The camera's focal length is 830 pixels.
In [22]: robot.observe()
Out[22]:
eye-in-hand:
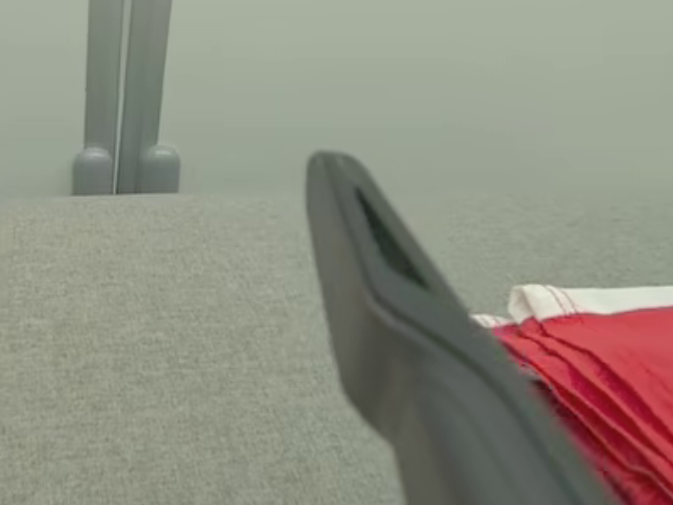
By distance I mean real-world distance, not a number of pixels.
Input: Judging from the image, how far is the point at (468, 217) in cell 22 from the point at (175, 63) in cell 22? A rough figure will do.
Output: ~356 mm
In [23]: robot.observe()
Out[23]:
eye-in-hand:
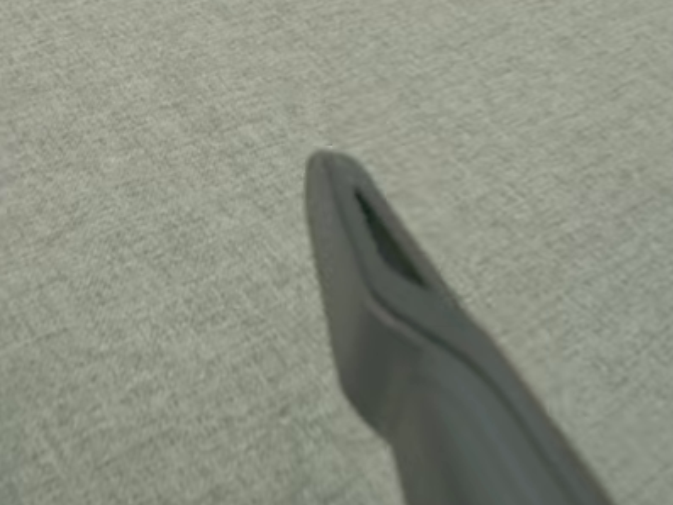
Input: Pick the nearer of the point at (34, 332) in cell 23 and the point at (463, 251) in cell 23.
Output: The point at (34, 332) in cell 23
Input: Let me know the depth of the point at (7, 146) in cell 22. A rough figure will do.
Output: ~730 mm
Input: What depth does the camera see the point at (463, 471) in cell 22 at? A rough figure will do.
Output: ~75 mm
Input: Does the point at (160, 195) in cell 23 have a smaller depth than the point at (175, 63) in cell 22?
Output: Yes
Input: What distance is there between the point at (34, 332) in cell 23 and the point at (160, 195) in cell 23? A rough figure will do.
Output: ~42 mm
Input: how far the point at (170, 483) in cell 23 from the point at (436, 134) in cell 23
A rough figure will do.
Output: ~111 mm
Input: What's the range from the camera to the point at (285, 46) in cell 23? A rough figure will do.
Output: ~215 mm
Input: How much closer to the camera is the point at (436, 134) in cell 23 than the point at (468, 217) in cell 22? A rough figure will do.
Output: 313 mm
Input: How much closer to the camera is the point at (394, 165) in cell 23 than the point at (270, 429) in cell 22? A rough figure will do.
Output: 129 mm
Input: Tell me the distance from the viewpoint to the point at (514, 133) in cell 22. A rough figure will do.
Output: ~952 mm
